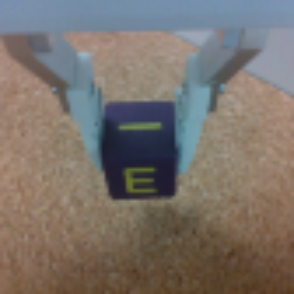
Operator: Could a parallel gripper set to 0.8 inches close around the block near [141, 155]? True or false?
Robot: False
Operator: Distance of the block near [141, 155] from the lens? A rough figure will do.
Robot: That's 17 centimetres.
